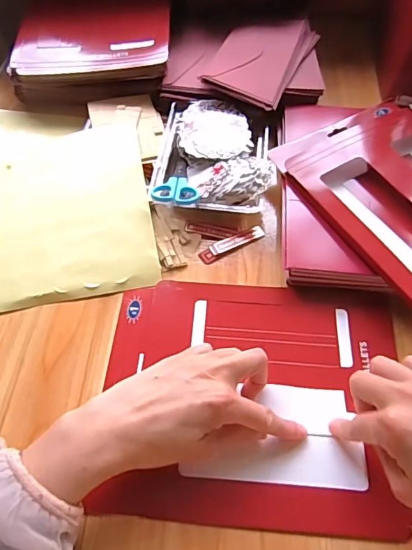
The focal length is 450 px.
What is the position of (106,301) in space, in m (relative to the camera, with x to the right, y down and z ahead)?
(-0.097, 0.025, 0.448)

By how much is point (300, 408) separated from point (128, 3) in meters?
0.598

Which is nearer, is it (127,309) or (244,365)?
(244,365)

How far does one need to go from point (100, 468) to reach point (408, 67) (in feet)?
1.921

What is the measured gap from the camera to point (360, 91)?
0.633m

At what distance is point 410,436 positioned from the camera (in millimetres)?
293

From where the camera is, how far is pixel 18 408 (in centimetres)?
39.3

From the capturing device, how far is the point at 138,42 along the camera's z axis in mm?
572

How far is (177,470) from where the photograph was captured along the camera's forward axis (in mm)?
367

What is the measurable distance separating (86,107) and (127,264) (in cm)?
25.1

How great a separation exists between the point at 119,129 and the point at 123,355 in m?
0.280

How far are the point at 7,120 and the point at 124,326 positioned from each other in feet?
1.169

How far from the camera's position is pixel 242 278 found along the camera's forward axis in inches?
18.33

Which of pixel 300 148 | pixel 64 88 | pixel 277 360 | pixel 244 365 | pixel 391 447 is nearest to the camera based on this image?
pixel 391 447

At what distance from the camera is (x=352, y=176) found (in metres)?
0.498

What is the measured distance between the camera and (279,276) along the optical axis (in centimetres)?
46.7

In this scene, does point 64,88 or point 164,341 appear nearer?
point 164,341

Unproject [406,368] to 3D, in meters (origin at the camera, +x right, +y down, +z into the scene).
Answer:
(0.148, 0.068, 0.340)

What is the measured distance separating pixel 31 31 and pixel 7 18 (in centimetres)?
22.3

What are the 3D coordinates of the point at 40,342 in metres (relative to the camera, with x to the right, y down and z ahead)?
(-0.151, 0.061, 0.425)

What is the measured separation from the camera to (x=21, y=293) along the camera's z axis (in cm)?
44.5

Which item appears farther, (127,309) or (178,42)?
(178,42)

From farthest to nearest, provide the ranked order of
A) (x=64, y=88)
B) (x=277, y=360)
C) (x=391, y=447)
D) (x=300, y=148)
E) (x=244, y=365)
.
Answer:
(x=64, y=88), (x=300, y=148), (x=277, y=360), (x=244, y=365), (x=391, y=447)
